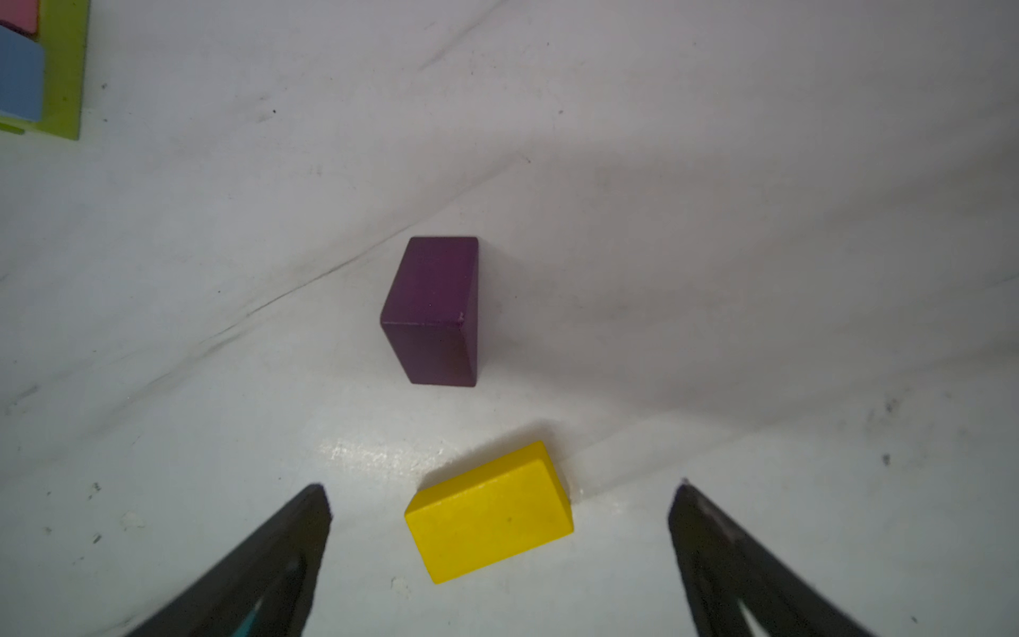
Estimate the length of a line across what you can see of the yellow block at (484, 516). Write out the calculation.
Actual size ≈ 6.2 cm
Endpoints: (416, 545), (561, 484)
Size in the image = √((561 − 416)² + (545 − 484)²) = 157 px
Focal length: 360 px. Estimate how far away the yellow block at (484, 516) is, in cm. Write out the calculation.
Distance from the camera = focal length × actual size / size in the image = 360 × 6.2 / 157 = 14.2 cm
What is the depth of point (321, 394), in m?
0.158
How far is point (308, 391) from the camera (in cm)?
15.9
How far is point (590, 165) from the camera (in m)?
0.138
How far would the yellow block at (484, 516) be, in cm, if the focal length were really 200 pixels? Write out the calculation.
Distance from the camera = focal length × actual size / size in the image = 200 × 6.2 / 157 = 7.9 cm
